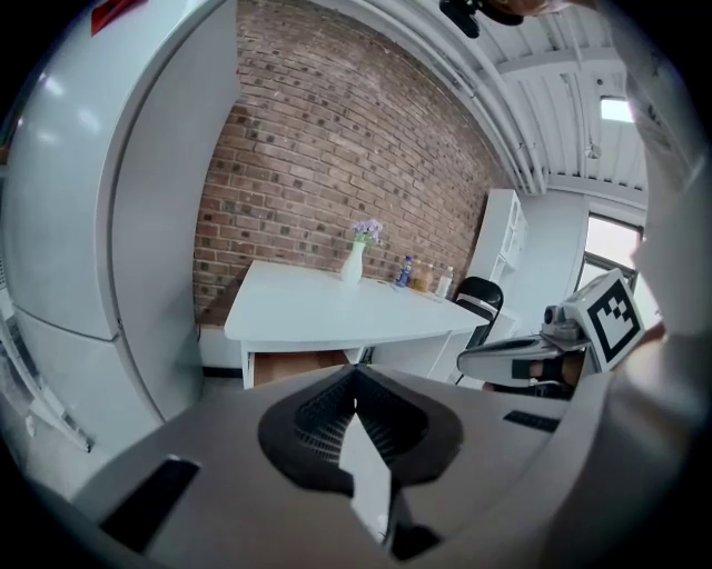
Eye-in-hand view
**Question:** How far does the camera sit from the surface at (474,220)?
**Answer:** 141.8 cm

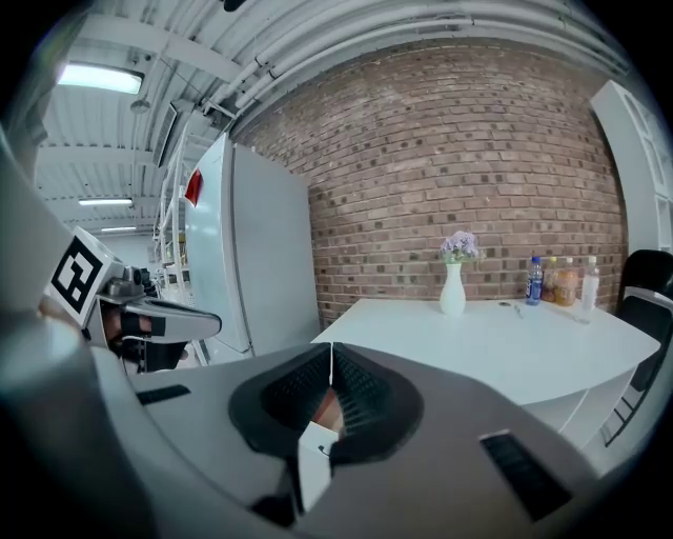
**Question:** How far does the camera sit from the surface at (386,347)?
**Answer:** 41.6 cm

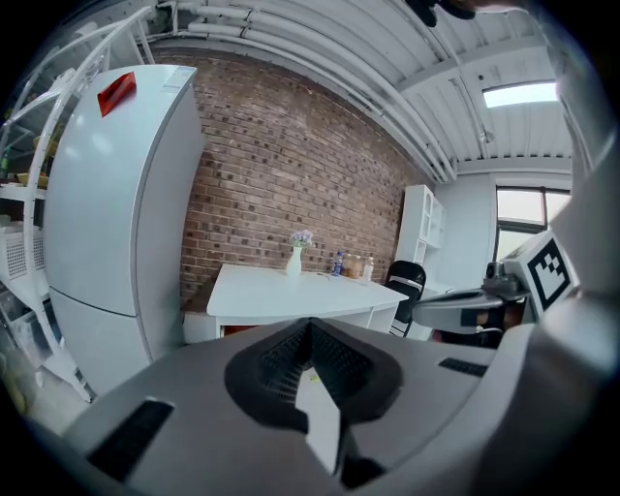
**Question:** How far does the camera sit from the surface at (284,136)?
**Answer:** 94.9 cm

